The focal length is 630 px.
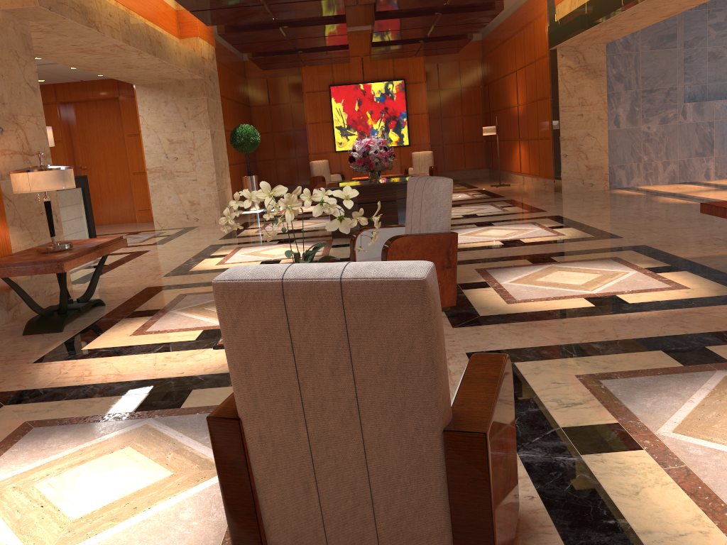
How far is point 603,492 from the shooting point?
2.14 m

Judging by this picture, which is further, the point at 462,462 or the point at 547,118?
the point at 547,118

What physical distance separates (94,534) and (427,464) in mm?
1351

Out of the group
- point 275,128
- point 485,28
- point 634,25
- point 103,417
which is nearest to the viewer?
point 103,417

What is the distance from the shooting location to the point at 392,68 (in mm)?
16365

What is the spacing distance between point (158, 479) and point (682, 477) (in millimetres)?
1949

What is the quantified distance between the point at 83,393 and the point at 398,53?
41.1 ft

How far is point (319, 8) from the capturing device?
30.3ft

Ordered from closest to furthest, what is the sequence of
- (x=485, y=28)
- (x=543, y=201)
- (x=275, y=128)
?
1. (x=543, y=201)
2. (x=485, y=28)
3. (x=275, y=128)

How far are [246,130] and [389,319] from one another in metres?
13.2

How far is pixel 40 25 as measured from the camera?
21.3 feet

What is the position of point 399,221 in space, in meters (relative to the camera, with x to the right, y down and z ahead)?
(0.48, -0.35, 8.47)

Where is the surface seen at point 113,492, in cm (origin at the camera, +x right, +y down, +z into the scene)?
(-96, 94, 242)

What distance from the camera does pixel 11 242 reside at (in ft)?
18.3

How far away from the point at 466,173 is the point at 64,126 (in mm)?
11027

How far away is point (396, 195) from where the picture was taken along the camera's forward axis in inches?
325

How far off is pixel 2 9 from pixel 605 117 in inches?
395

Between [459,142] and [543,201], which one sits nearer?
[543,201]

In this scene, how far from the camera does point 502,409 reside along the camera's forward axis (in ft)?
5.48

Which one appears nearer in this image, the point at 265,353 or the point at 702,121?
the point at 265,353

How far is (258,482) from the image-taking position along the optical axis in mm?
1670

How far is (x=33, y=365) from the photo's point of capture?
13.5 ft

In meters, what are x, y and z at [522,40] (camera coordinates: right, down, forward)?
(3.51, -4.56, 13.87)
